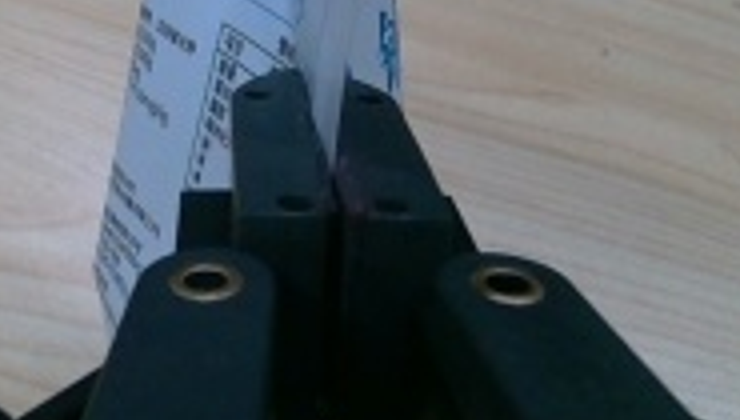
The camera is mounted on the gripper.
[request] Between the point at (730, 262) and the point at (158, 366), which is at greater depth? Use a full sentence.
[reply] Checking the point at (730, 262) against the point at (158, 366), the farther from the camera turns out to be the point at (730, 262).
[request] Depth estimate for the point at (438, 122), please. [cm] Use a full sentence.
[reply] The photo places the point at (438, 122) at a depth of 27.3 centimetres.
[request] Measure the point at (50, 58) to the point at (458, 158), straight line. [cm] Use a full sentence.
[reply] A straight line from the point at (50, 58) to the point at (458, 158) would be 13.7 centimetres long.
